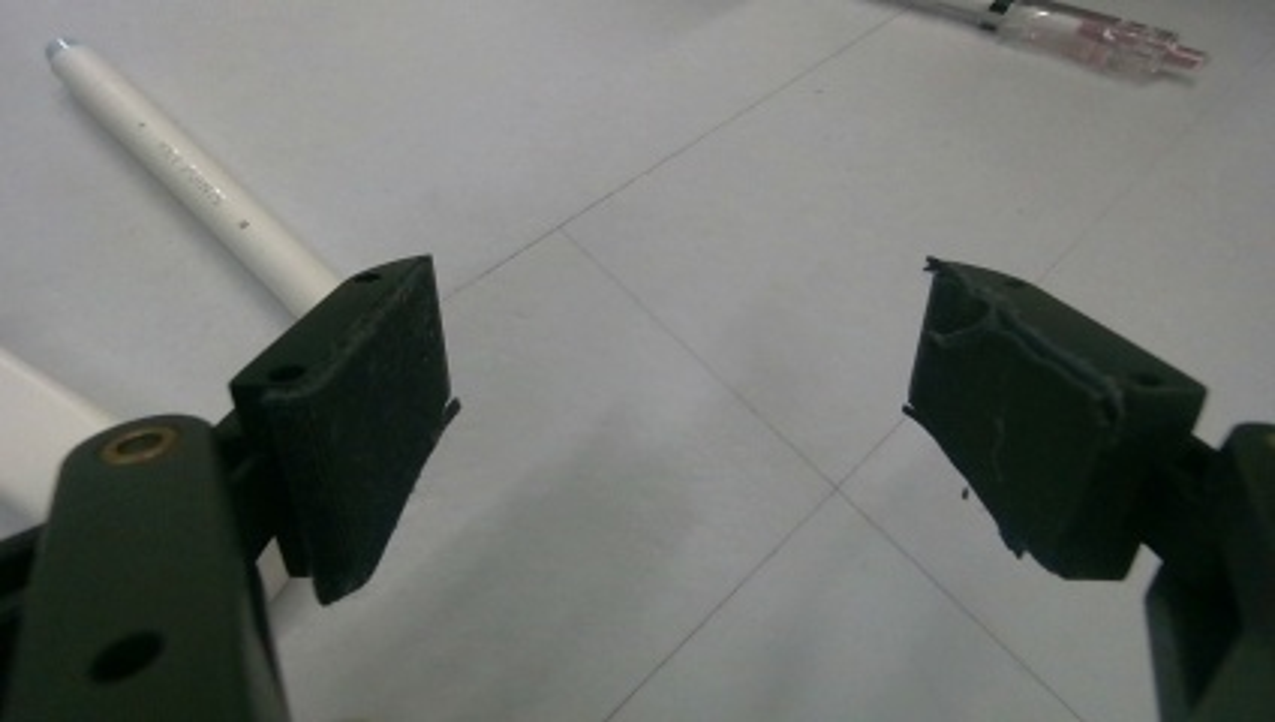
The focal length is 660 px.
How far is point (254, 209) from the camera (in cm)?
15.3
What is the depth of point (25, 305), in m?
0.150
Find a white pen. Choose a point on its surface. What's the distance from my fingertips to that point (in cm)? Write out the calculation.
Where the fingertips would meet: at (666, 333), depth: about 10.8 cm
White pen: at (196, 166), depth: about 15.9 cm
Forward = object depth - fingertip depth = 15.9 - 10.8 = 5.1 cm
Right of the fingertips: about -11.3 cm
Down from the fingertips: about -4.3 cm
Total distance = sqrt(forward^2 + right^2 + down^2) = sqrt(5.1^2 + (-11.3)^2 + (-4.3)^2) = 13.1 cm
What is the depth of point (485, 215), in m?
0.170
